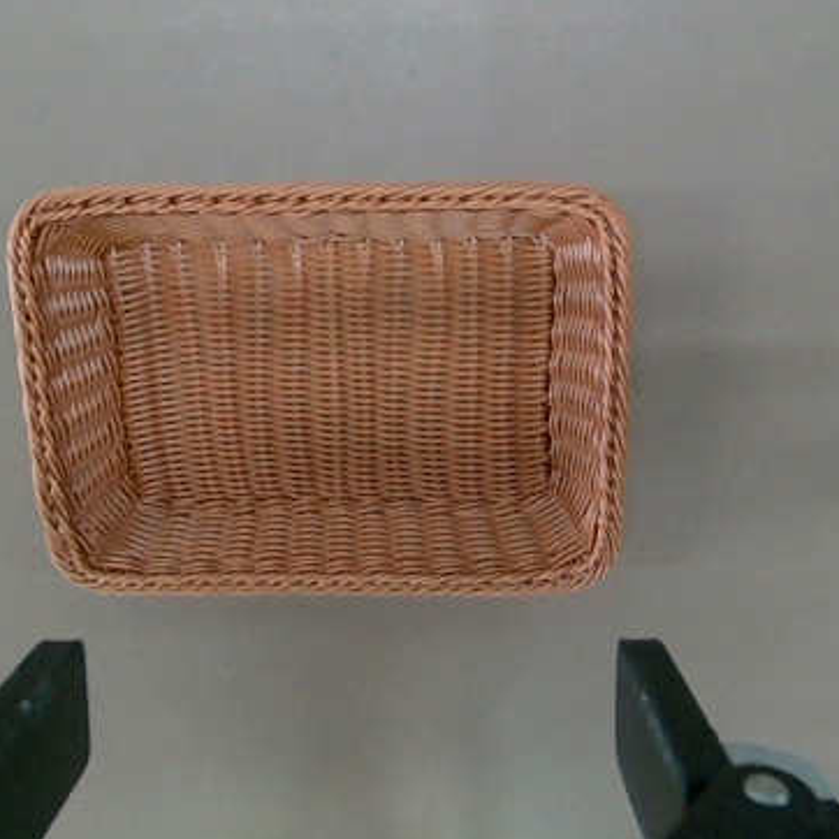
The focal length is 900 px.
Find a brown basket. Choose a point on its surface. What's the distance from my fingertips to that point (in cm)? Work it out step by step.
Where the fingertips would meet: pixel (354, 660), depth ≈ 16.4 cm
Brown basket: pixel (297, 390), depth ≈ 56.3 cm
Ahead = object depth - fingertip depth = 56.3 - 16.4 = 39.9 cm
Right of the fingertips ≈ -6.0 cm
Down from the fingertips ≈ -1.9 cm
Straight-line distance = √(ahead² + right² + down²) = √(39.9² + (-6.0)² + (-1.9)²) = 40.4 cm
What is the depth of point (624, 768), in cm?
14.4
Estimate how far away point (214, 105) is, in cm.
52.7
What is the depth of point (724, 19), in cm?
51.2
